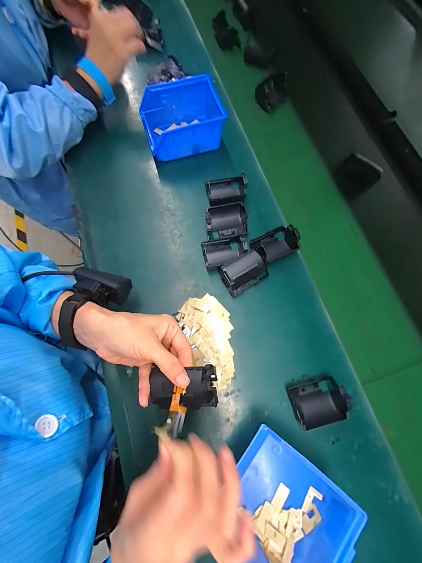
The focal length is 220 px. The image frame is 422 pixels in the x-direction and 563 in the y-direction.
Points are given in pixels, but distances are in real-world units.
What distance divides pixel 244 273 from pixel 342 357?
20.2 cm

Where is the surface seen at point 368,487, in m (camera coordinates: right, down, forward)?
(0.214, 0.280, 0.305)

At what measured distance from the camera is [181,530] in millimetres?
158

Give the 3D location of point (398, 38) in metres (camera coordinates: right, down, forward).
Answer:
(0.585, -0.760, 0.699)

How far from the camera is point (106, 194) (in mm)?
419

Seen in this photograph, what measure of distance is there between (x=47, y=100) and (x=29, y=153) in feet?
0.30

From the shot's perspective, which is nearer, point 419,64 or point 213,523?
point 213,523

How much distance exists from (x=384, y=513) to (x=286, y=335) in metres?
0.25

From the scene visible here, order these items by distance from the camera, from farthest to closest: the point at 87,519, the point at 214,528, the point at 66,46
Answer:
the point at 66,46 → the point at 87,519 → the point at 214,528

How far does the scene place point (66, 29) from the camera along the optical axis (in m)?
0.49

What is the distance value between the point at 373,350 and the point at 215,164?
0.43 m

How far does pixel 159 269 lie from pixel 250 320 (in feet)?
0.57

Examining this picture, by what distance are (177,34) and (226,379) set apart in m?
0.80

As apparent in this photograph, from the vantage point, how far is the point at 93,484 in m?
0.26

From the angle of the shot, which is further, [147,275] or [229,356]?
[147,275]

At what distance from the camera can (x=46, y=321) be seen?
266 millimetres

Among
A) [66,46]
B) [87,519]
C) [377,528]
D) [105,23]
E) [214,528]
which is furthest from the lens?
[66,46]

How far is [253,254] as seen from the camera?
1.142 feet

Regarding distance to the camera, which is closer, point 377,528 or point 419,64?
point 377,528

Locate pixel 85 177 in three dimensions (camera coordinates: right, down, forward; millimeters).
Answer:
(-237, -197, 423)

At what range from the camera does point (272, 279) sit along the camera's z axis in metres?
0.38

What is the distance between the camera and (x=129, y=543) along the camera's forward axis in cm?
16.5

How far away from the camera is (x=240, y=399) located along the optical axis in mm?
328
